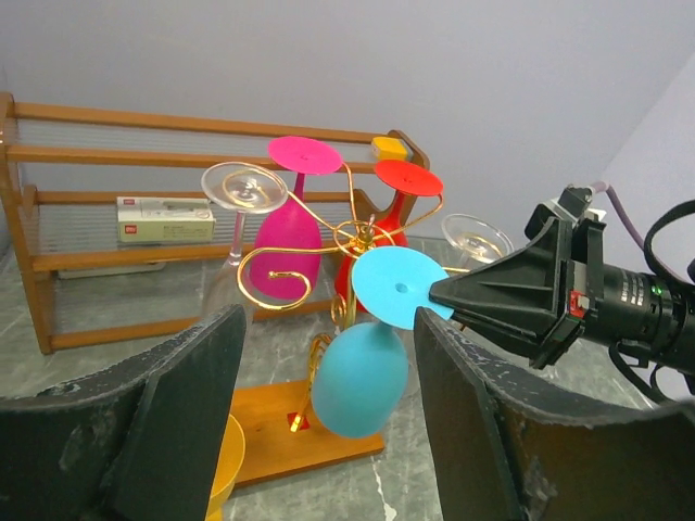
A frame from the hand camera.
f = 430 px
i need the depth for point 485,241
(Unit: millimeters) Roughly is fine. Format: JSON
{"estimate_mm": 389}
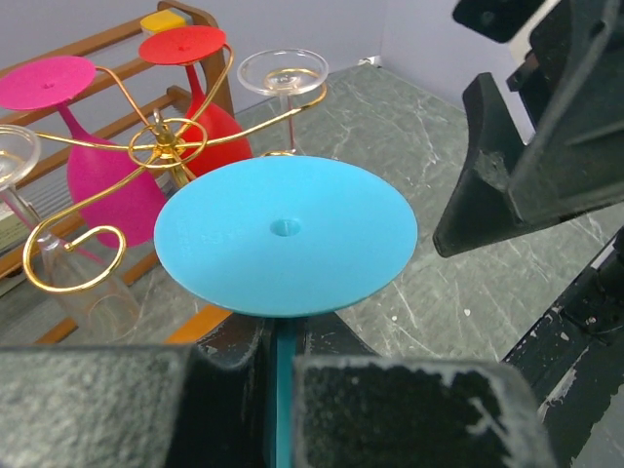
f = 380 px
i need the depth for point 388,327
(Unit: millimeters) Roughly is fine. Format: JSON
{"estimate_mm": 531}
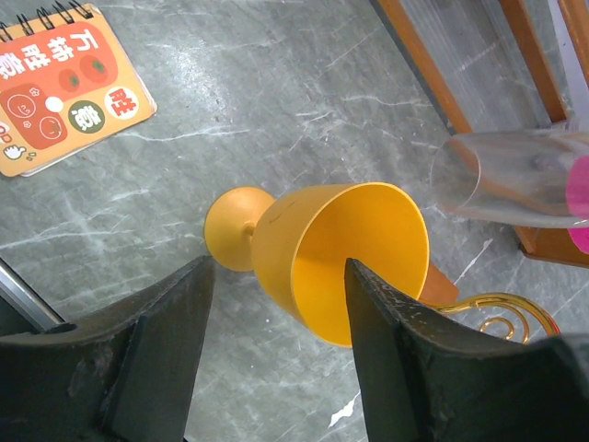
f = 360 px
i need the depth for point 246,173
(Unit: millimeters) Roughly is fine. Format: JSON
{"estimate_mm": 315}
